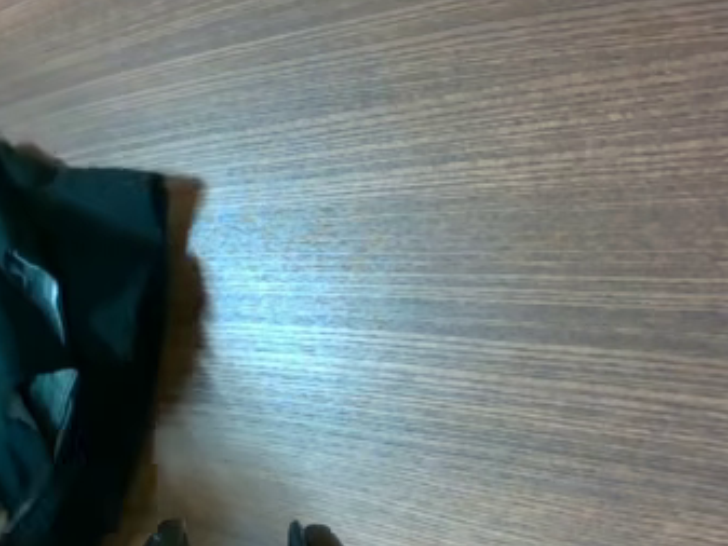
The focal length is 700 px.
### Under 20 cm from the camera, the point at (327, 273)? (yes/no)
No

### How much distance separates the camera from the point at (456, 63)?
Around 28.3 cm.

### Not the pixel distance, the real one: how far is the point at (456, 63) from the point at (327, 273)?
Looks like 9.8 cm.

